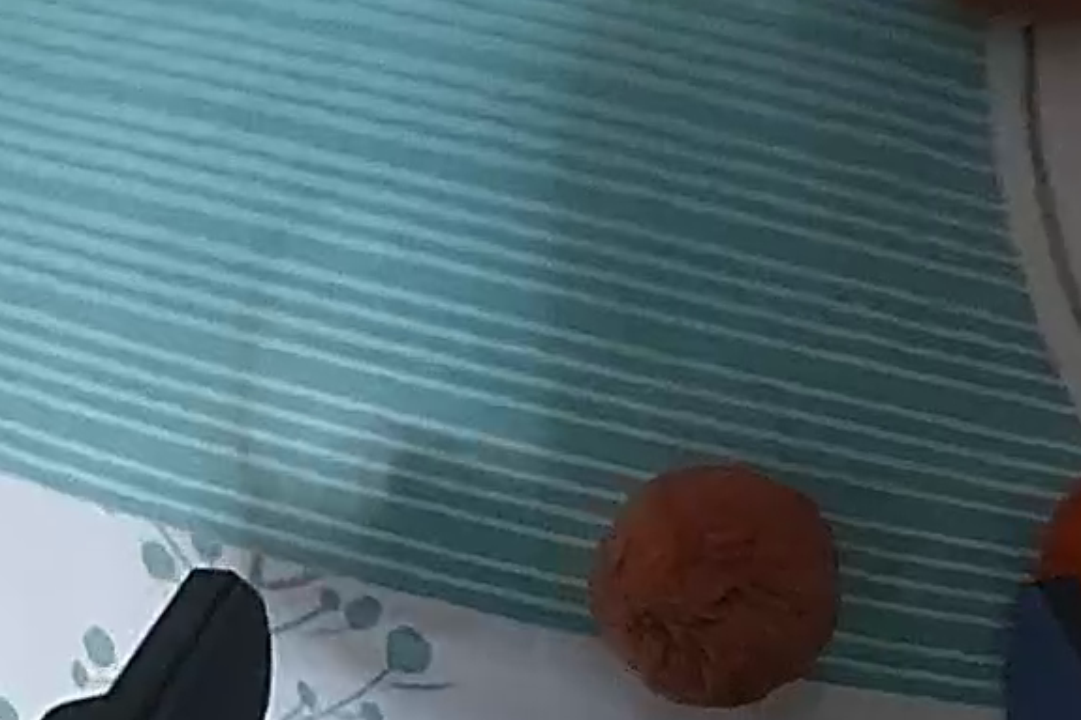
Would the rough dark-red fruit at pixel (717, 583) turn out narrow enough for fingers spreading to 50 millimetres? Format: JSON
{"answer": true}
Should the rough dark-red fruit at pixel (717, 583) be moved right or left so that it lands in the horizontal middle of the photo? Format: JSON
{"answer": "left"}
